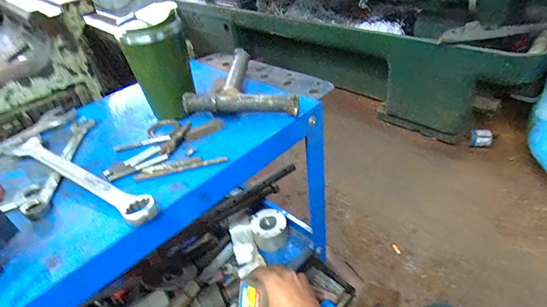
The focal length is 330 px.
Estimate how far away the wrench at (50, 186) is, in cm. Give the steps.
Edge pixels: (94, 119), (26, 216)
Physical span parallel to the image plane ≈ 16.1 cm
Span in pixels = √((94 - 26)² + (216 - 119)²) = 118 px
Depth = focal length × physical span / span in pixels = 330 × 16.1 / 118 = 45.0 cm
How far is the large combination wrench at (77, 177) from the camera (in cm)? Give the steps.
Edge pixels: (17, 146), (155, 217)
Physical span parallel to the image plane ≈ 18.9 cm
Span in pixels = √((155 - 17)² + (217 - 146)²) = 155 px
Depth = focal length × physical span / span in pixels = 330 × 18.9 / 155 = 40.2 cm
